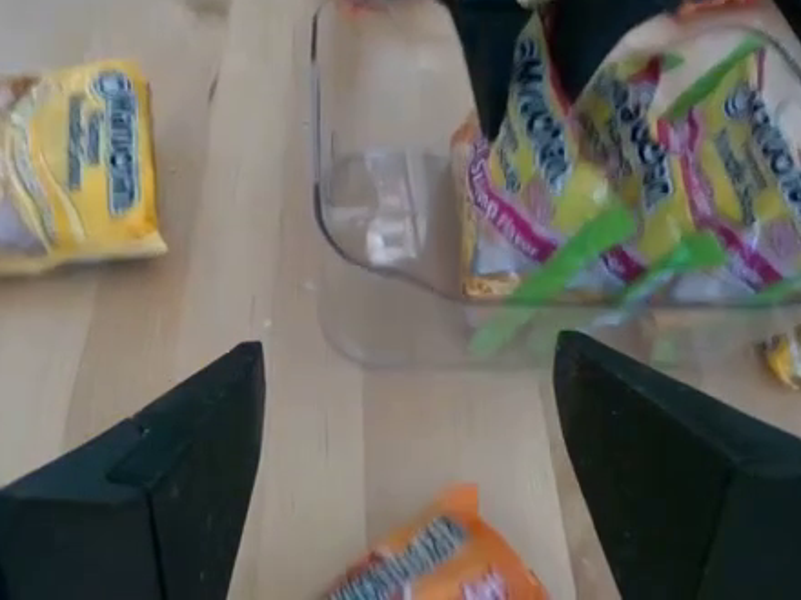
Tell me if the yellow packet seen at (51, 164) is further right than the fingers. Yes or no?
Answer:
No
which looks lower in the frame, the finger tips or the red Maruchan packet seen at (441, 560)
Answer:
The red Maruchan packet seen at (441, 560)
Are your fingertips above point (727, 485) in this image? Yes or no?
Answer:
Yes
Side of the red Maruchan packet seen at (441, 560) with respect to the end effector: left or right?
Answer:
right
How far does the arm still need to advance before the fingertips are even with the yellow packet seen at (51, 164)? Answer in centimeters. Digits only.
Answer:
20.5
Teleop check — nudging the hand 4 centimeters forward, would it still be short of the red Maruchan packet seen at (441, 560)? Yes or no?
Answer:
Yes
